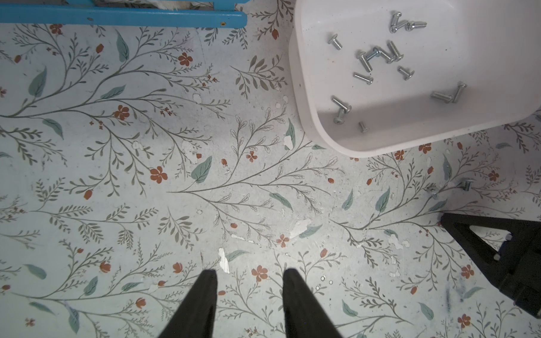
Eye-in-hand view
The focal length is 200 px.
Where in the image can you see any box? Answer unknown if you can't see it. x=303, y=81
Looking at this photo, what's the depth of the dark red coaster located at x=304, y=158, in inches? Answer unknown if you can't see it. unknown
